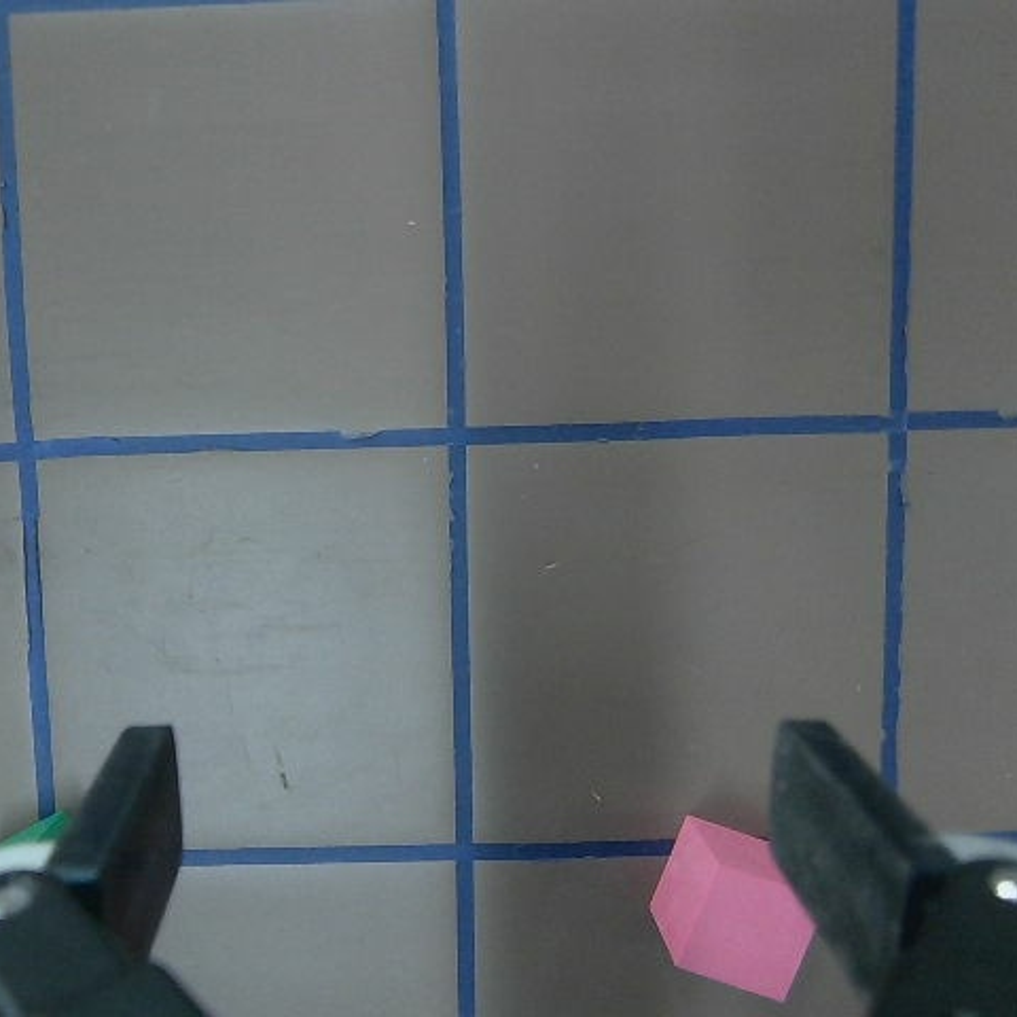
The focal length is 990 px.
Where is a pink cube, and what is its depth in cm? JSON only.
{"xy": [736, 926], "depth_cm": 50.2}
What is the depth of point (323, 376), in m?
0.54
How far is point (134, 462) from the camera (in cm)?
54.5
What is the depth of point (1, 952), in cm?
9.1
